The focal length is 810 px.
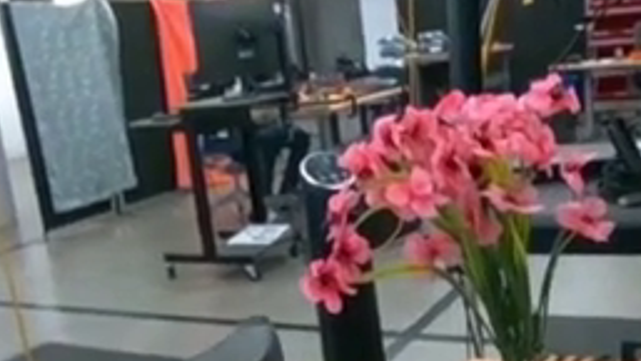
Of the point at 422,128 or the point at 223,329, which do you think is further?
the point at 223,329

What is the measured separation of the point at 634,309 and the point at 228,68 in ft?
8.23

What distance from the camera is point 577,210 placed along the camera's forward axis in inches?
18.30

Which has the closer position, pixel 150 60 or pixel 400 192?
pixel 400 192

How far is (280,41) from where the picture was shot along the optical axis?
15.025 feet

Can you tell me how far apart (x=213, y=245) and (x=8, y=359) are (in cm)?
137.5

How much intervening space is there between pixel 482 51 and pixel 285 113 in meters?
3.58

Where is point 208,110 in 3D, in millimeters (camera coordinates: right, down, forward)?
(-595, -376, 4499)

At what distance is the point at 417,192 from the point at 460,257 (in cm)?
7.0

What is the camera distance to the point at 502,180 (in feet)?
1.45

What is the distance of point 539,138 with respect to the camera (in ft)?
1.45

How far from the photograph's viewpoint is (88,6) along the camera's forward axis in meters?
5.98

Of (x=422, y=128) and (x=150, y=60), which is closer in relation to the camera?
(x=422, y=128)

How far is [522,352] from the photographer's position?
20.23 inches

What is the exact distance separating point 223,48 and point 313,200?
2.88 metres

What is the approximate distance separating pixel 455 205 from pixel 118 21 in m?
5.95

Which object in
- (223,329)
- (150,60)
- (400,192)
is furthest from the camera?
(150,60)

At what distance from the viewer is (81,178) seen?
6040 mm

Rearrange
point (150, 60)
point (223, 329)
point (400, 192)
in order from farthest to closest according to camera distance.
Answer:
point (150, 60), point (223, 329), point (400, 192)

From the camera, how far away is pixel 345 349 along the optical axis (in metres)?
1.76

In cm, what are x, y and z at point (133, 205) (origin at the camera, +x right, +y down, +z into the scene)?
(-146.5, 20.5, 659.9)

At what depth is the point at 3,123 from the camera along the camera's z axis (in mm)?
5969

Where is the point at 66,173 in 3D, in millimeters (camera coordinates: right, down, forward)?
(-1789, -47, 5950)
